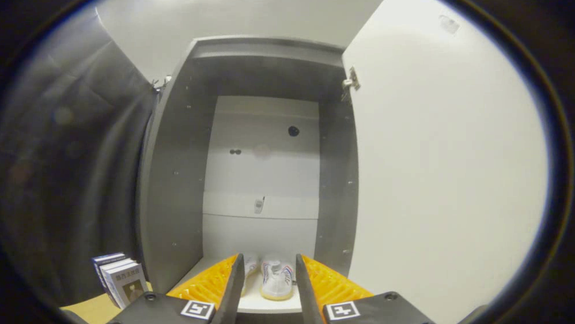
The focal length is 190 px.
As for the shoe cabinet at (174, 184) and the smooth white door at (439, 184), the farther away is the shoe cabinet.
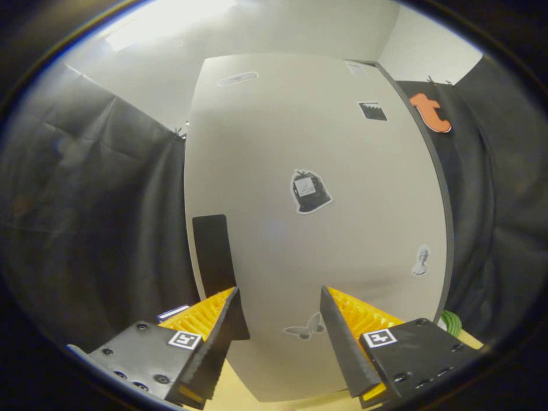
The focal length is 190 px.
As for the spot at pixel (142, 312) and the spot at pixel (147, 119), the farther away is the spot at pixel (147, 119).
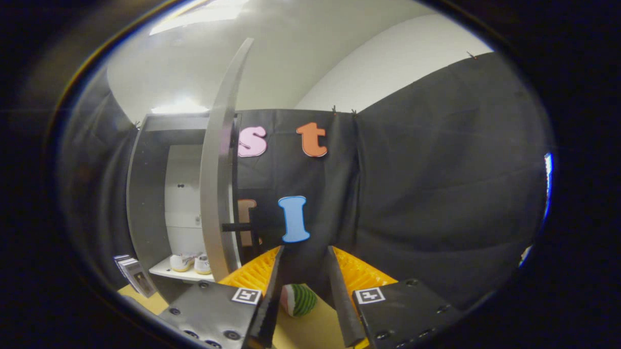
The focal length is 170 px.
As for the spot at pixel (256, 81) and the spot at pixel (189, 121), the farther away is the spot at pixel (256, 81).
